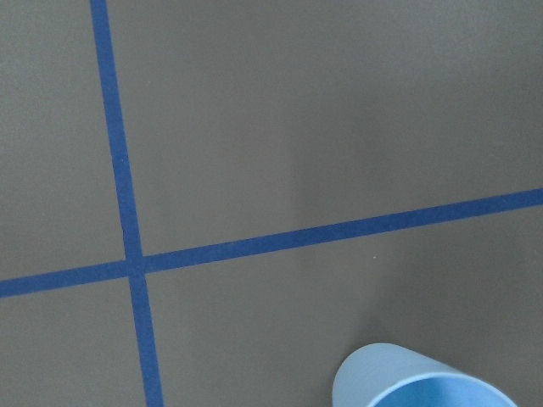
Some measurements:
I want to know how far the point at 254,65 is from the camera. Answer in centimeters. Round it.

24 cm

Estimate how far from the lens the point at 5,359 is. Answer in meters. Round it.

0.23 m

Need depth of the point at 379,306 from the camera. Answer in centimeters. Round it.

23 cm

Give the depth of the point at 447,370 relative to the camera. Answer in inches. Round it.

6 in

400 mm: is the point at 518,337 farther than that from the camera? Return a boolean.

False

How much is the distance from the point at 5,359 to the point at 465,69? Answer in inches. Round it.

13 in

